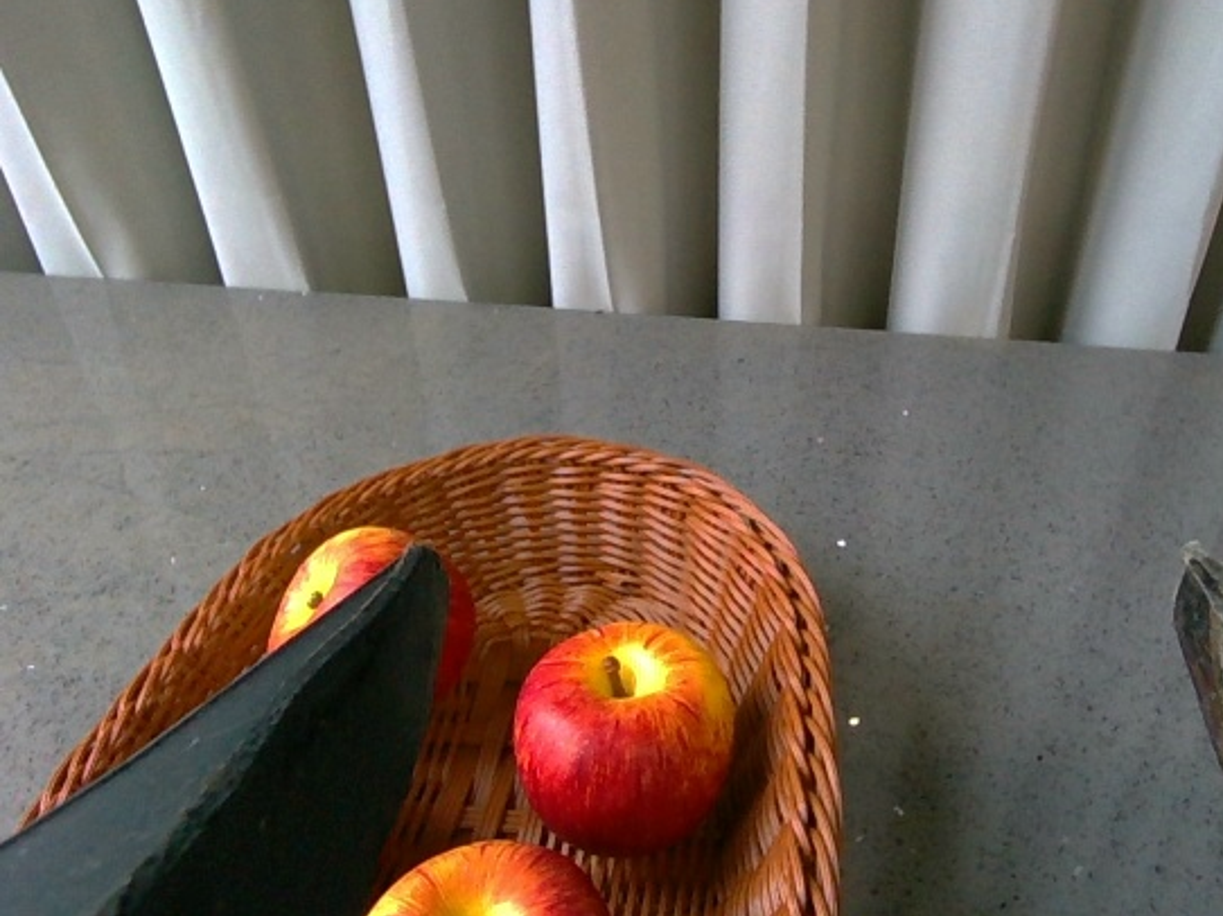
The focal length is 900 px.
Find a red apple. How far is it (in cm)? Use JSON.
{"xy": [623, 709], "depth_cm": 28.0}
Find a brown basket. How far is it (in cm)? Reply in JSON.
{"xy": [574, 533], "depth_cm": 43.1}
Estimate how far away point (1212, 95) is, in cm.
56.5
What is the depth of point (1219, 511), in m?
0.506
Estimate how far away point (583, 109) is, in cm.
59.3
